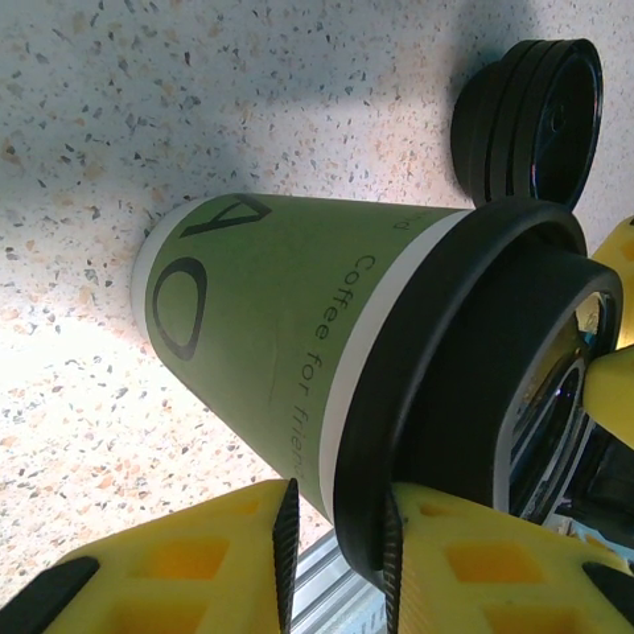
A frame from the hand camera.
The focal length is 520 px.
Which side of the round black lid at column 462, row 383, left or right in the image, would need padding to protect it from a sideways knock against the green paper cup at column 266, row 318?
Answer:
Left.
Were this image turned on its side counterclockwise, would the round black lid at column 462, row 383 be shown above or below the green paper cup at column 266, row 318?
Answer:
Above.
